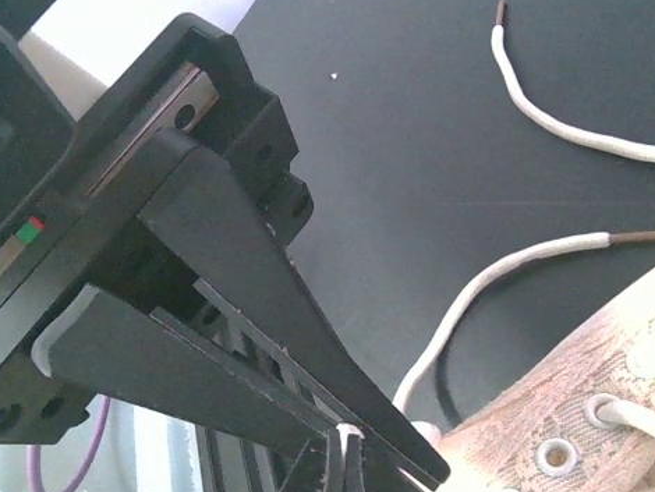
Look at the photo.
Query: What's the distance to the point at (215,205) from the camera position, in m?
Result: Depth: 0.104 m.
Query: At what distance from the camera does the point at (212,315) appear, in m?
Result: Roughly 0.150 m from the viewpoint.
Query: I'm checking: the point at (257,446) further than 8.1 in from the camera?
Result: yes
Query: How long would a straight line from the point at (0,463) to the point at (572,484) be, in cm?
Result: Close to 72.1 cm.
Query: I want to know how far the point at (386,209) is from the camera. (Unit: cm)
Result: It's 29.1 cm away.
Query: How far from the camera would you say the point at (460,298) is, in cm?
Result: Somewhere near 22.8 cm.
